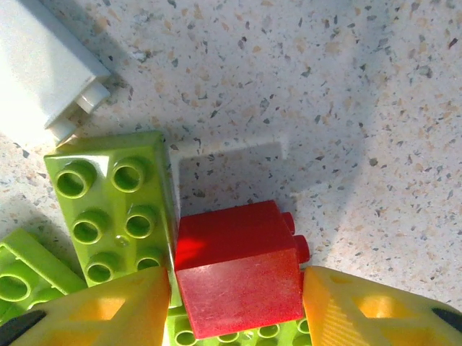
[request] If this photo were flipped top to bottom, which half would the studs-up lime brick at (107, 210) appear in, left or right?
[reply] left
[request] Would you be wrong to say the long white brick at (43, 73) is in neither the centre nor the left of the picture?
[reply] yes
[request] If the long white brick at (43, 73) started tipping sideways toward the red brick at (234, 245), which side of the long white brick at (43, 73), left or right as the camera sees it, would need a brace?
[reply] right
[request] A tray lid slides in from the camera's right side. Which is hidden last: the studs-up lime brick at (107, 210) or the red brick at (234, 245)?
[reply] the studs-up lime brick
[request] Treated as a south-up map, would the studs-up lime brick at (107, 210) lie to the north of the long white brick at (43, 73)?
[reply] yes
